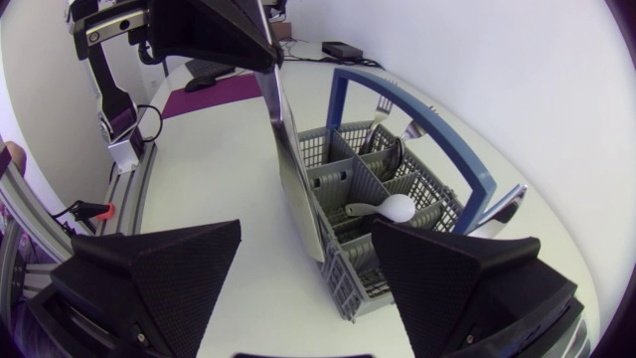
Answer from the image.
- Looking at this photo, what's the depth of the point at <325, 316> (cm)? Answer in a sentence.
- The camera is 22.7 cm from the point at <325, 316>.
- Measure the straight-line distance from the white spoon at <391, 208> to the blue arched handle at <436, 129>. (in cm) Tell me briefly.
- Somewhere around 9.2 cm.
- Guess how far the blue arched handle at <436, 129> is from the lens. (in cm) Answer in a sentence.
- The camera is 13.3 cm from the blue arched handle at <436, 129>.
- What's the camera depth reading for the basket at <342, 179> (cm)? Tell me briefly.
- 28.4 cm from the camera.
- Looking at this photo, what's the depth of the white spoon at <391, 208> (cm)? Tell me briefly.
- Somewhere near 19.9 cm.
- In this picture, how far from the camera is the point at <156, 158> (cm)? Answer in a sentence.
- It's roughly 43.7 cm from the lens.
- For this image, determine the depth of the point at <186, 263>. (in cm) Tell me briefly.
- About 5.7 cm from the camera.
